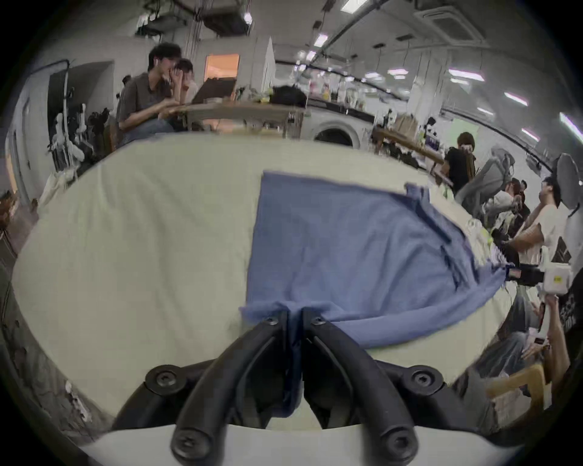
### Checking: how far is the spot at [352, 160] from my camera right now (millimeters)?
751 mm.

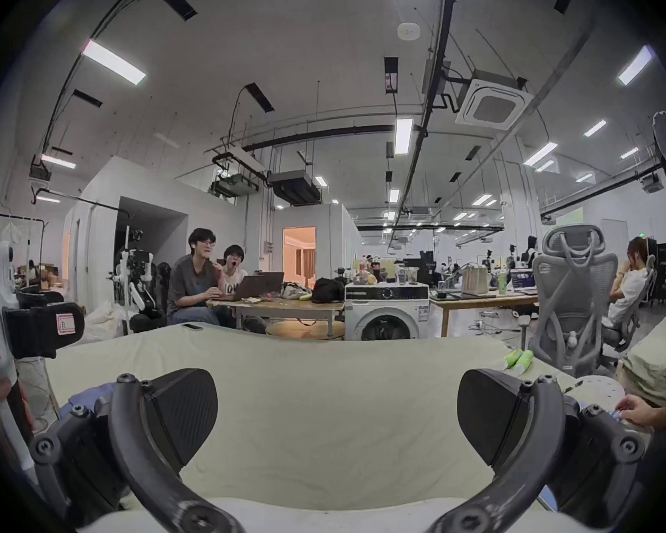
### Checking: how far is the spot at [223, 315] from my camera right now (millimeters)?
1527 mm.

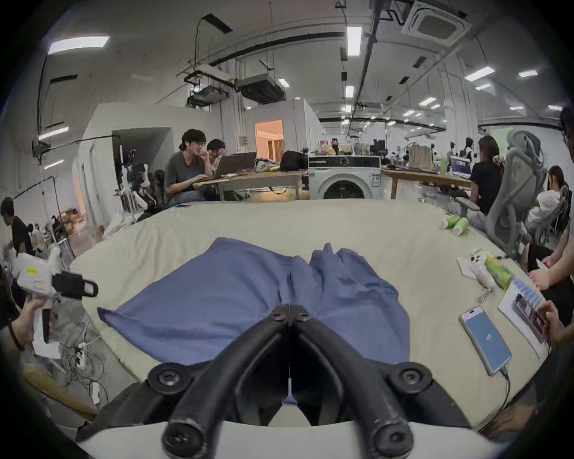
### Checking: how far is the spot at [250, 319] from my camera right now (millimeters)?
274 mm.

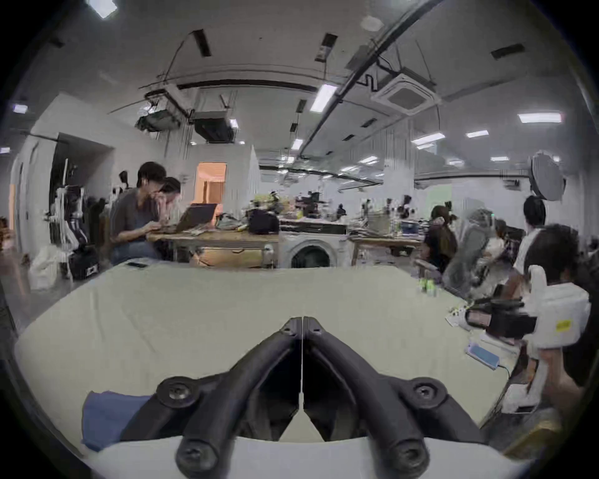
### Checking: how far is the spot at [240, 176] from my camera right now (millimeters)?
5679 mm.

